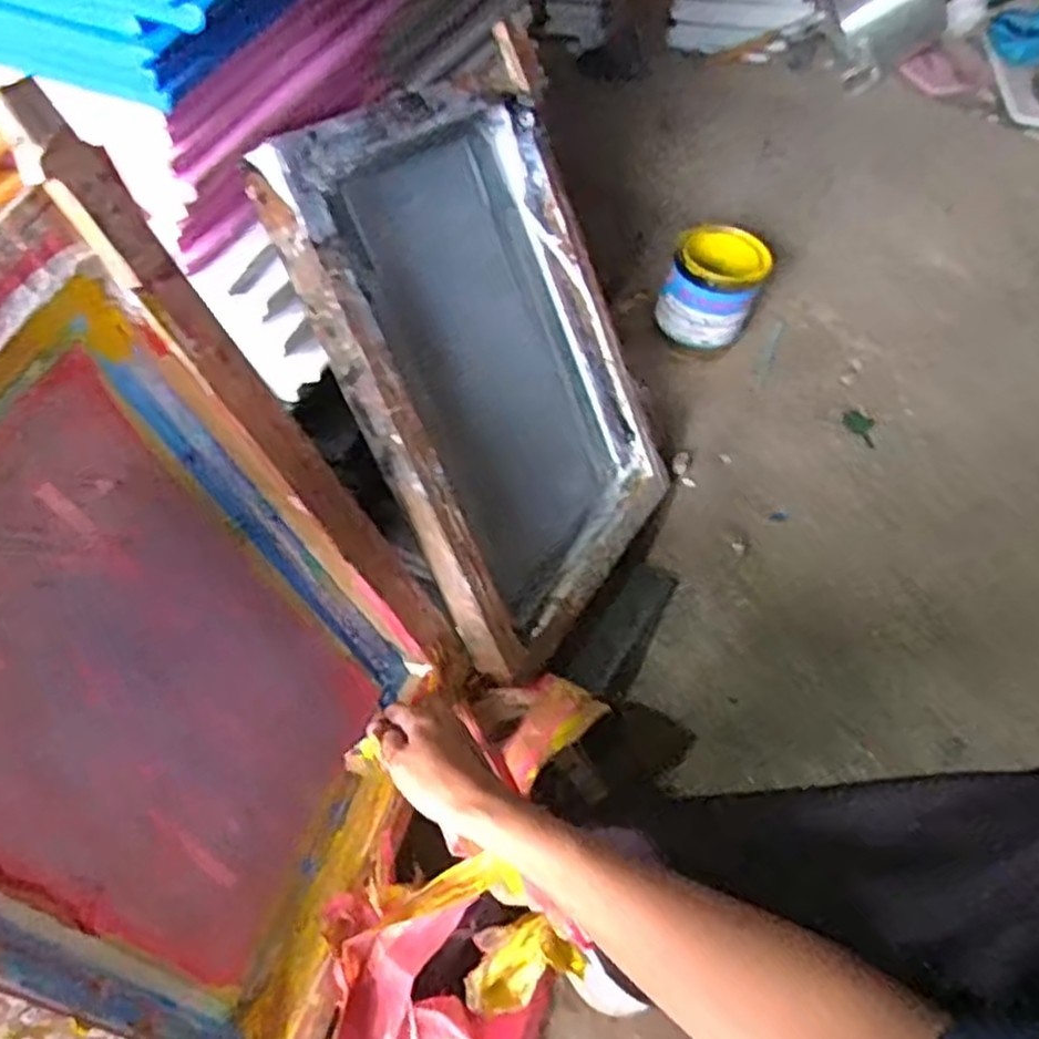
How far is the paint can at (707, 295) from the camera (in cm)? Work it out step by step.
Opposite edges: (734, 225), (689, 350)
True size ~ 16.9 cm
Size in pixels = sqrt((734 - 689)**2 + (350 - 225)**2) = 133 px
Focal length ~ 820 px
Distance from the camera = focal length * true size / size in pixels = 820 * 16.9 / 133 = 104.2 cm
